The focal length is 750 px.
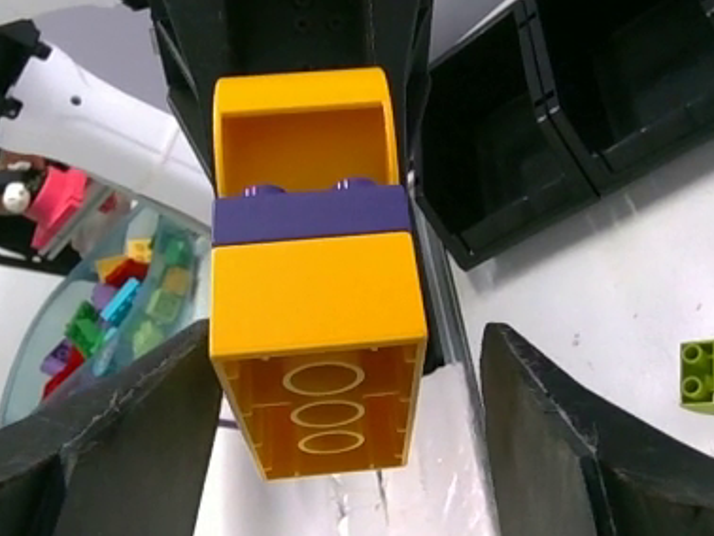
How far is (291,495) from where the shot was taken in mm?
655

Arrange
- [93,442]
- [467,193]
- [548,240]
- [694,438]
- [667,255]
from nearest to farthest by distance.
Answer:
1. [93,442]
2. [694,438]
3. [667,255]
4. [548,240]
5. [467,193]

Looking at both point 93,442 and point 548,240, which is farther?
point 548,240

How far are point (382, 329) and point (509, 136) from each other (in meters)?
0.545

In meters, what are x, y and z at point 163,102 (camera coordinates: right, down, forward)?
(-0.217, -0.186, 0.832)

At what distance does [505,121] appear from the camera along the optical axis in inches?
25.11

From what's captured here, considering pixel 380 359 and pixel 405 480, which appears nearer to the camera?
pixel 380 359

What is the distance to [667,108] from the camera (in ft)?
1.691

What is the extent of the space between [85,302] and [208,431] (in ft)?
3.232

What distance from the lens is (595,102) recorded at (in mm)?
548

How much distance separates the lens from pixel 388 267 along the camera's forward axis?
0.115m

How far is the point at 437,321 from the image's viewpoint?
0.592 metres

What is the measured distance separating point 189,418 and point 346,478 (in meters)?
0.502

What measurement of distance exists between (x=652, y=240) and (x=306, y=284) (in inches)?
16.55

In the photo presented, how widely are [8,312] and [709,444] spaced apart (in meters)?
1.546

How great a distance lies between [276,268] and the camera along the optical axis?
0.114 meters

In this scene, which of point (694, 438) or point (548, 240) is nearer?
point (694, 438)

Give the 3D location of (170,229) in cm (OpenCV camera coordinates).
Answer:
(-24.0, -5.1, 96.4)

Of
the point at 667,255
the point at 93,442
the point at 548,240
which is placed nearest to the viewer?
the point at 93,442

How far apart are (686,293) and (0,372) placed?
4.563ft

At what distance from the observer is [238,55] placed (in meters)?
0.212

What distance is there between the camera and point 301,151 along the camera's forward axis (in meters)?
0.136

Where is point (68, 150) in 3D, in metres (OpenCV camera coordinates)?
(-0.189, -0.078, 0.489)
